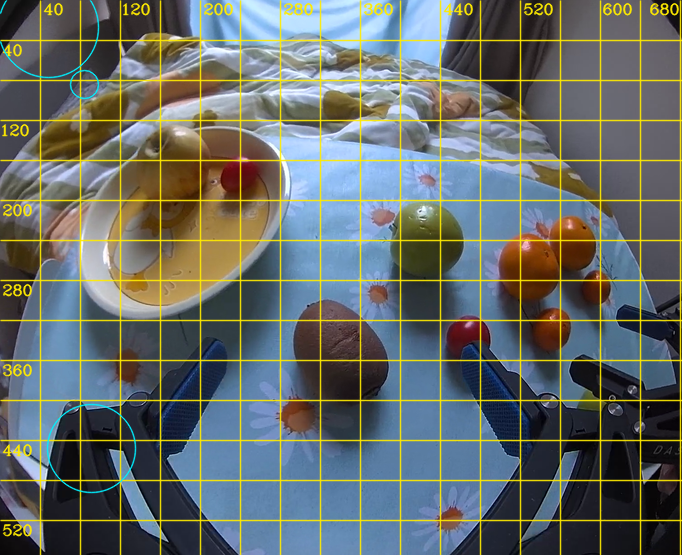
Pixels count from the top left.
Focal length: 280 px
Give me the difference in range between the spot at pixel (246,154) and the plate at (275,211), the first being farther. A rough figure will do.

4 centimeters.

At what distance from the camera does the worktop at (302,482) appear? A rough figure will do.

14 centimeters.

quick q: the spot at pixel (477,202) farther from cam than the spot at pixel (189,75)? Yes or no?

No.

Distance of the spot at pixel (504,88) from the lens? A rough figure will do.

98 centimeters.

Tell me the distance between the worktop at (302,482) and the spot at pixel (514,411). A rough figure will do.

13 centimeters.

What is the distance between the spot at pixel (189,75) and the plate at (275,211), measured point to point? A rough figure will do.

73 centimeters.

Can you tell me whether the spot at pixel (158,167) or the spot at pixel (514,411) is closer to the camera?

The spot at pixel (514,411).

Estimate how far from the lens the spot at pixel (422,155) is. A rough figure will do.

28 centimeters.

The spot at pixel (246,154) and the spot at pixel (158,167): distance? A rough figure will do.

9 centimeters.

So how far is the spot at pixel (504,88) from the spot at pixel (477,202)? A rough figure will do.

132 centimeters.

